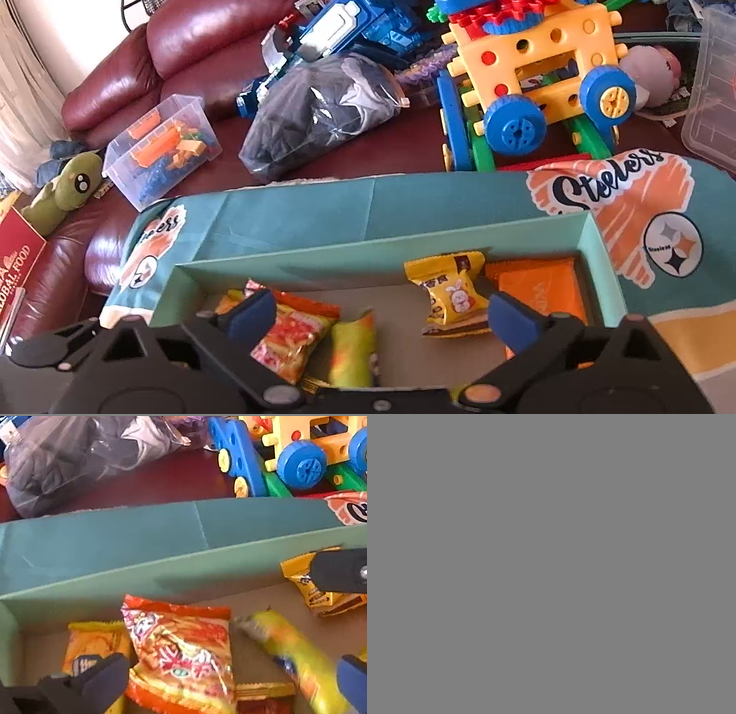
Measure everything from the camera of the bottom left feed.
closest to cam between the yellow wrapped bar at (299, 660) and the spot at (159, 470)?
the yellow wrapped bar at (299, 660)
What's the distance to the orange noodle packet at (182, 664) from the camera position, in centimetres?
It's roughly 20.1 centimetres from the lens.
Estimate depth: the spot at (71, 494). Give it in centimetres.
Maybe 47.5 centimetres.
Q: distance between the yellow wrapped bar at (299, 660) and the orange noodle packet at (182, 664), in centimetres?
8.2 centimetres or so.
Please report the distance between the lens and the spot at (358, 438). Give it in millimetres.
It's about 402 millimetres away.
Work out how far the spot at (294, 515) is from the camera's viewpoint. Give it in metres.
The spot at (294, 515) sits about 0.356 metres away.
